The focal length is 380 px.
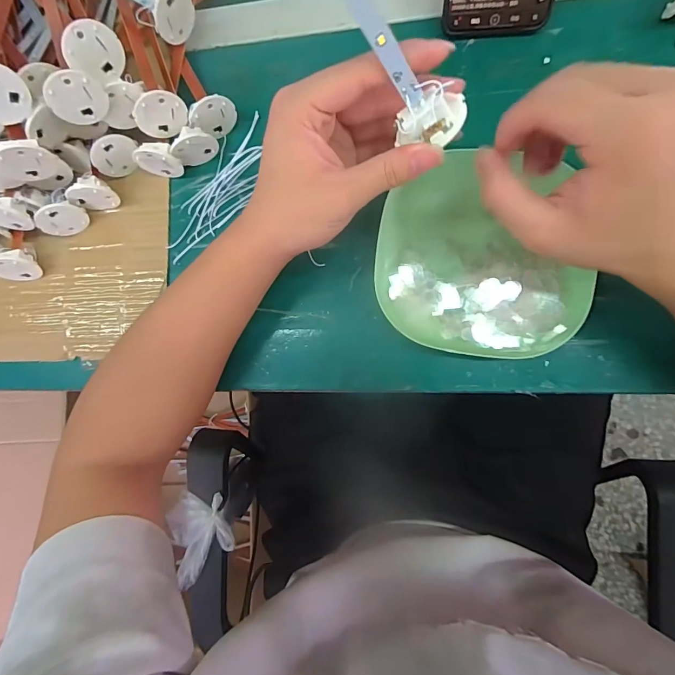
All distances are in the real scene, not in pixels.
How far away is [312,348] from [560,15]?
32.1 cm

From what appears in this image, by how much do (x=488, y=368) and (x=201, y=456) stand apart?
13.86 inches

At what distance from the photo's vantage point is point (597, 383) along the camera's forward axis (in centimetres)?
28.4

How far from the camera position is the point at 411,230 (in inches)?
11.77

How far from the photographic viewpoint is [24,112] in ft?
0.804

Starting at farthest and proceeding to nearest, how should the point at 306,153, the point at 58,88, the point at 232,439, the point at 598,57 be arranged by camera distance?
the point at 232,439 > the point at 598,57 > the point at 58,88 > the point at 306,153

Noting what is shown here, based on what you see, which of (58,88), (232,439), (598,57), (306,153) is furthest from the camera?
(232,439)

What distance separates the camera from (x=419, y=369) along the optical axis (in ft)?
0.978

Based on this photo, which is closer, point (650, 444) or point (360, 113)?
point (360, 113)

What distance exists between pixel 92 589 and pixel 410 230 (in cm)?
30.2

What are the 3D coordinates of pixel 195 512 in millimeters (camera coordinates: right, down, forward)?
(-171, 209, 460)

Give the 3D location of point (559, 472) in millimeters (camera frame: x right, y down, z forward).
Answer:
(265, 160, 480)

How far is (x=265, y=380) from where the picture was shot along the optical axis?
310mm

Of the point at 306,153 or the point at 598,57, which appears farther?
the point at 598,57

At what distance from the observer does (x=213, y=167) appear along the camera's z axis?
32.1 centimetres

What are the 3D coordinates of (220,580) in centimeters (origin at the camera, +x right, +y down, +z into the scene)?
(-14.0, 28.7, 46.0)

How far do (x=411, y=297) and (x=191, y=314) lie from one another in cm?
15.8

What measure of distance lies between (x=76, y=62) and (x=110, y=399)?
235 millimetres

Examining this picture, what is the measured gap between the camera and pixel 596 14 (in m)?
0.291

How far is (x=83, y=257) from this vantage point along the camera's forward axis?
0.328m

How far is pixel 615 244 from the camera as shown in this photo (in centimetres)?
18.8

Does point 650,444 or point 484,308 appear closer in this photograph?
point 484,308

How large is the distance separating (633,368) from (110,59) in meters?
0.433
